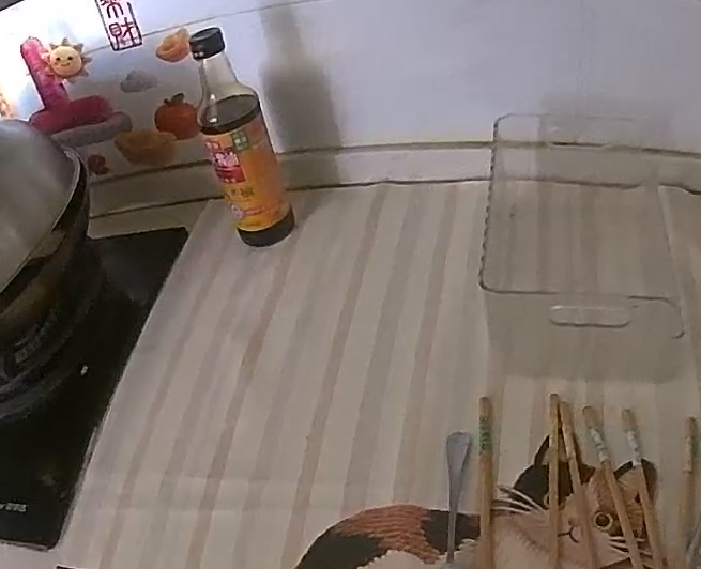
[request] Estimate depth: the surface at [364, 294]. I need it in millimeters. Roughly is fine. Number only.
[reply] 632
[request] How far does the camera sit from the sauce bottle located at [243, 148] in millimeters? Roughly is fine. Number only.
[reply] 637
[request] Find out if the cat-print tablecloth located at [313, 394] is farther than 1000 mm from the camera
[reply] No.
